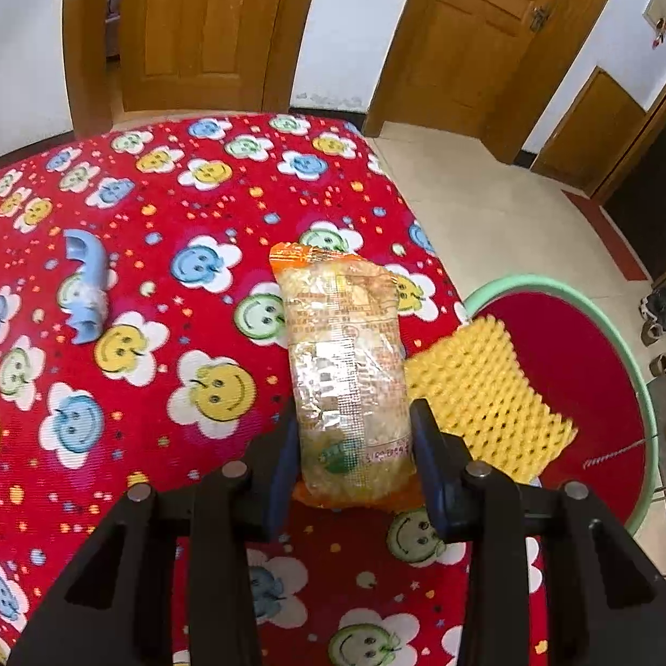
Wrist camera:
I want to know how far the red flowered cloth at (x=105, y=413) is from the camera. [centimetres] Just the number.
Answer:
11
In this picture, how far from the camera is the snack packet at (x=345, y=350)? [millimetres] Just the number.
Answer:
102
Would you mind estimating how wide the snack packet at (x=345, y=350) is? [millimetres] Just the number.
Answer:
37
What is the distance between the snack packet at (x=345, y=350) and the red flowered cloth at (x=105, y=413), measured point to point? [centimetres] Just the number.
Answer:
11
